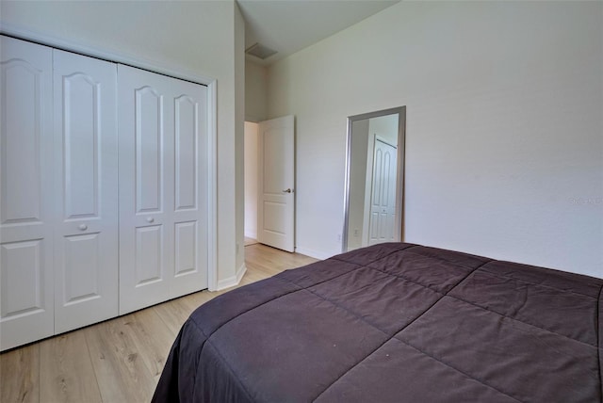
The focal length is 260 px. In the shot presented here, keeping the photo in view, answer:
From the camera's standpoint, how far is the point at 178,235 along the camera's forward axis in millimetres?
2326

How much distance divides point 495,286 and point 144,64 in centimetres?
266

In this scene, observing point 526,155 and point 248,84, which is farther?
point 248,84

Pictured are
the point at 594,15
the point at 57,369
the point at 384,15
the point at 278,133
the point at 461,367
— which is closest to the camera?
the point at 461,367

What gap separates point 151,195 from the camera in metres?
2.15

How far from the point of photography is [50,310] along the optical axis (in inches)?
69.2

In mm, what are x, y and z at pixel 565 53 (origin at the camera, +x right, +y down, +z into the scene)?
(1899, -1066, 1874)

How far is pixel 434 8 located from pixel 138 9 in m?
2.57

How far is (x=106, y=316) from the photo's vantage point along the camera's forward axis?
198 centimetres

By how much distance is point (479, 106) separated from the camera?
2250mm

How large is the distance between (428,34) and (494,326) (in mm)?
2715

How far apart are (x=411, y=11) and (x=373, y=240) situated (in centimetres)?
241

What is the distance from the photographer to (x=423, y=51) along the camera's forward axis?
256cm

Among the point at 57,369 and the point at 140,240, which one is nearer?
the point at 57,369

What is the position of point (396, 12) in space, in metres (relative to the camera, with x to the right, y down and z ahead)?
(0.98, -1.96, 2.71)

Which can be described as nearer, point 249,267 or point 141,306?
point 141,306

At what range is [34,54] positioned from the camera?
5.39 ft

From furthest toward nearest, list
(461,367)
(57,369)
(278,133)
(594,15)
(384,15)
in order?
1. (278,133)
2. (384,15)
3. (594,15)
4. (57,369)
5. (461,367)

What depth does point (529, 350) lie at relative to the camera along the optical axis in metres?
0.67

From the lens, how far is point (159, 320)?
2.02 m

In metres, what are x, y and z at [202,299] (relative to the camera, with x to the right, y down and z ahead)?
(-0.90, 0.89, 2.35)

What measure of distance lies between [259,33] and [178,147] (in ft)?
6.41

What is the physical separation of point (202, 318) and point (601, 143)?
8.71 ft
